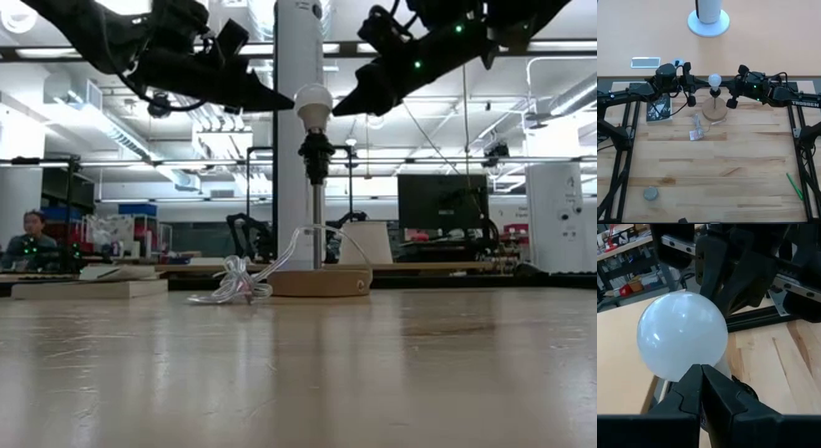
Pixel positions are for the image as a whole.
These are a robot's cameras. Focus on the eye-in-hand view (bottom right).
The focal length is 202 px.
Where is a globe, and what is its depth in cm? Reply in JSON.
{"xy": [681, 336], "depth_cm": 12.5}
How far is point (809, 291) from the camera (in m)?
0.169
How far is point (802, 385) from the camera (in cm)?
38.4
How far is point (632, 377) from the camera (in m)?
0.576
